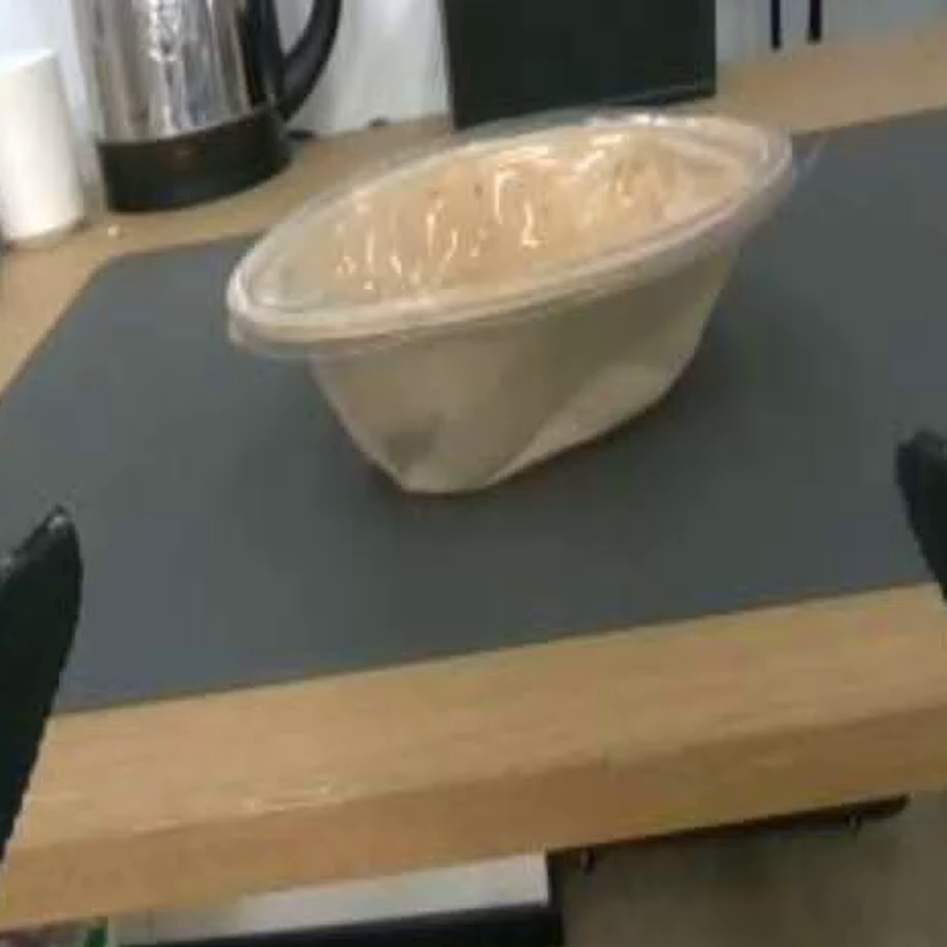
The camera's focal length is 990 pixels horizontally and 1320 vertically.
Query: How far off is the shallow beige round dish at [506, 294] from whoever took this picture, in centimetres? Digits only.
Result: 28.0
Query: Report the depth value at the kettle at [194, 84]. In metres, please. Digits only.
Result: 0.712
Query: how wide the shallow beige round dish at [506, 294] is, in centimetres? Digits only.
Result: 16.8
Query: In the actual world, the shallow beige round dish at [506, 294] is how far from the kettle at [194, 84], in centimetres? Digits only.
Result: 49.2
